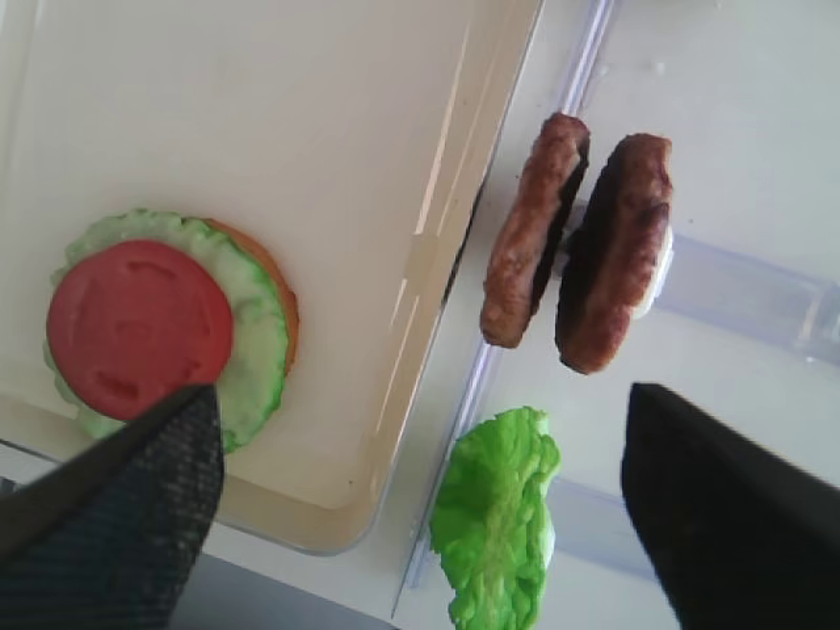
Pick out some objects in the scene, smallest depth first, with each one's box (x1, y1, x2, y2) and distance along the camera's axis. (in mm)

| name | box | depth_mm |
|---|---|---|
| brown burger patty | [555, 134, 672, 374] | 203 |
| brown burger patty | [480, 113, 589, 348] | 206 |
| green lettuce leaf | [430, 407, 560, 630] | 283 |
| red tomato slice | [47, 240, 234, 420] | 287 |
| beige plastic tray | [0, 0, 538, 553] | 295 |
| brown burger patty | [203, 219, 299, 374] | 299 |

